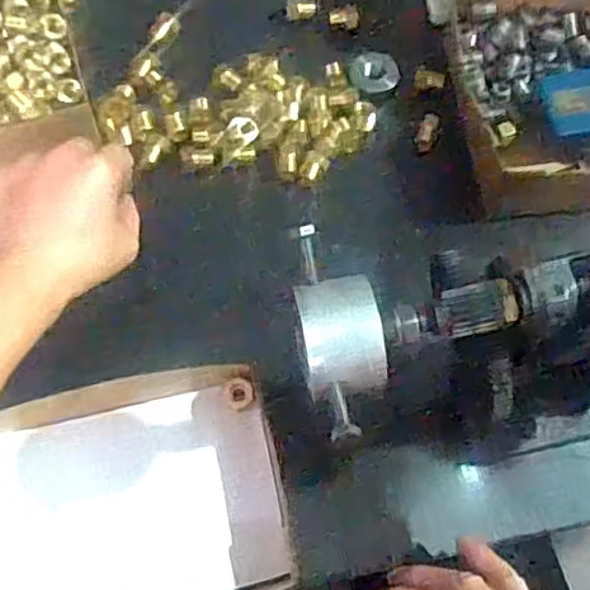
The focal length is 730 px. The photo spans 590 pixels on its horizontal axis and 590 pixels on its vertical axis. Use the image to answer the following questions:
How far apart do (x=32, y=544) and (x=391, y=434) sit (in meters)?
0.21

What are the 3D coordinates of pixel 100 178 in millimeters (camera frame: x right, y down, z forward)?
(-111, -67, 430)

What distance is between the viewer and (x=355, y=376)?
28.1cm

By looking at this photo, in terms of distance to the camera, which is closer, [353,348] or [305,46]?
[353,348]

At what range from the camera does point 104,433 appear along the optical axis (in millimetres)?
425

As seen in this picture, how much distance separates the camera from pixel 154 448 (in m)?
0.42

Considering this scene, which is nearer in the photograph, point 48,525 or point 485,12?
point 48,525

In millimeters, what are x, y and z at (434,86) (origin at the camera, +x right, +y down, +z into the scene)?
(104, -155, 536)

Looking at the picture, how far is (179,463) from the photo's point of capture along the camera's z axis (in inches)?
16.65

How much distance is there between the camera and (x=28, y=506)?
0.41 metres

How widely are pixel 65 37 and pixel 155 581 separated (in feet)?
1.16

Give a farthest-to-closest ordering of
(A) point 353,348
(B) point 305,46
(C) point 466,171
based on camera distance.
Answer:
(B) point 305,46 > (C) point 466,171 > (A) point 353,348

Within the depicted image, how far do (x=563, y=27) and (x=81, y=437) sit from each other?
0.45 metres

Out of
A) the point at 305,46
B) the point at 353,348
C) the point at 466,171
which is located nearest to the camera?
the point at 353,348

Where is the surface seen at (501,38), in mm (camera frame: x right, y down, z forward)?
(154, -190, 531)

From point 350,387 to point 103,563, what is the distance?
20.3 cm

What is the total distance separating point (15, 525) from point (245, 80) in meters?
0.33

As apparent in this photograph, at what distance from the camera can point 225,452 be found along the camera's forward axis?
1.390 ft

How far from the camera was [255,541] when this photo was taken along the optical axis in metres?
0.41

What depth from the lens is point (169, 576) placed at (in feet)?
1.31

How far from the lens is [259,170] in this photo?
0.52 meters
